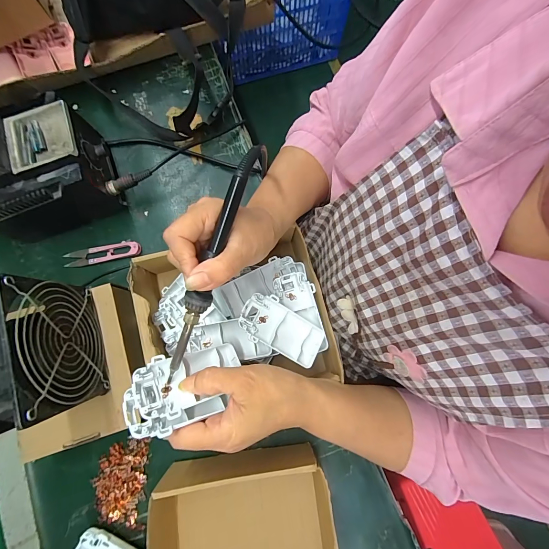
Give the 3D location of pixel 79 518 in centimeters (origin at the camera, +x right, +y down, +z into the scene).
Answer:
(-22.9, 28.6, 34.6)

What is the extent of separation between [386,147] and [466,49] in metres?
0.076

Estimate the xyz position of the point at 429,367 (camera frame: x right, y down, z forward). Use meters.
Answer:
(0.133, 0.080, 0.252)

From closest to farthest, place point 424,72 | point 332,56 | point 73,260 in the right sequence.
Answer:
point 424,72
point 73,260
point 332,56

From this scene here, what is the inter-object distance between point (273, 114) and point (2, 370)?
1387mm

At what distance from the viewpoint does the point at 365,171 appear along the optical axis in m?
0.269

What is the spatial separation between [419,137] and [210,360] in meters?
0.260

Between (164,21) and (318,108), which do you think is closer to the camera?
(318,108)

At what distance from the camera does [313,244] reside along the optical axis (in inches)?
15.64

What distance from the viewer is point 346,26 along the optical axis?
1.220m

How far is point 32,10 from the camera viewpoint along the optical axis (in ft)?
1.306

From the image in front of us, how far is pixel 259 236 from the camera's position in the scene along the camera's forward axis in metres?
0.268

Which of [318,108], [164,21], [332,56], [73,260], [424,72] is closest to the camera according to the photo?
[424,72]

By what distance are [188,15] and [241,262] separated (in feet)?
1.447

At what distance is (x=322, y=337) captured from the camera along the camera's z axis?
33.0 cm

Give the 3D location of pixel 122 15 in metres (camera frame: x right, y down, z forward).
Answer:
(-0.219, -0.374, 0.426)

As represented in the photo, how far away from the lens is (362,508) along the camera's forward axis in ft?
1.151

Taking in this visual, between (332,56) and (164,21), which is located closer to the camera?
(164,21)

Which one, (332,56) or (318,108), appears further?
(332,56)

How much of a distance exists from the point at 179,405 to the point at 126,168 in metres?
0.354

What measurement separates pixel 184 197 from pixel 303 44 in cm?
119.3

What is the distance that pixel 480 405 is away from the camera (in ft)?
0.723

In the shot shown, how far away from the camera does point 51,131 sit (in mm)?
332
